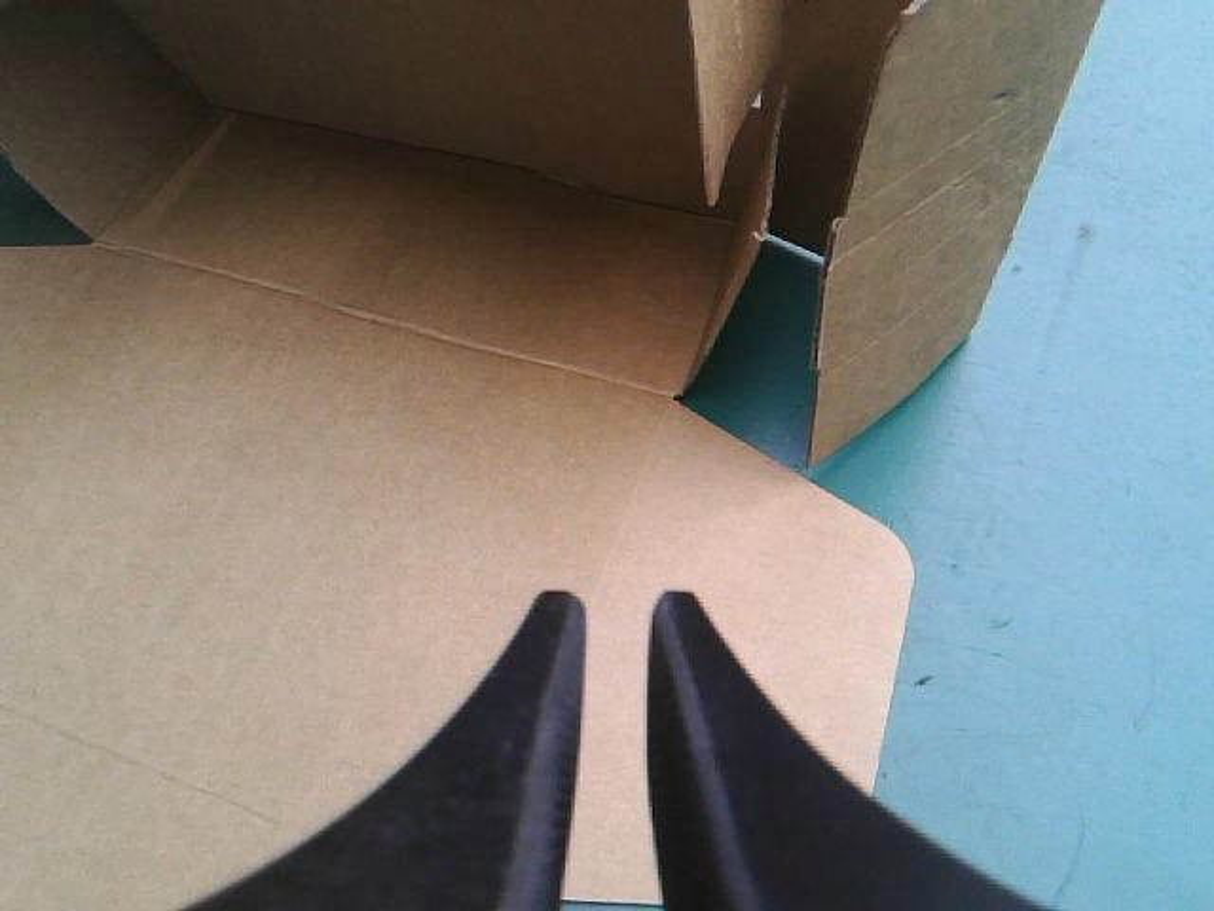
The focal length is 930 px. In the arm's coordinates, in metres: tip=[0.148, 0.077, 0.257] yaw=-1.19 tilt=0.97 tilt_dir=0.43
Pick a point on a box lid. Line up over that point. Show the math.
Box lid: at (344, 458)
Going straight down, the gripper lands at: (644, 878)
Gap right in the image ≈ -0.110 m
Gap up in the image ≈ 0.140 m
Image right, in the arm's axes = (cos(yaw), sin(yaw)) = (cos(-1.19), sin(-1.19)) = (0.372, -0.928)
Image up, in the arm's axes = (-sin(yaw), cos(yaw)) = (0.928, 0.372)
Move = gap right * image right + gap up * image up = -0.110 * (0.372, -0.928) + 0.140 * (0.928, 0.372) = (0.089, 0.154) m
New position = tip + move = (0.148, 0.077) + (0.089, 0.154) = (0.237, 0.231) m
Distance to move = sqrt(0.089^2 + 0.154^2) = 0.178 m
Lined up to begin with (within 0.02 m)? 0.178 >= 0.02, so no
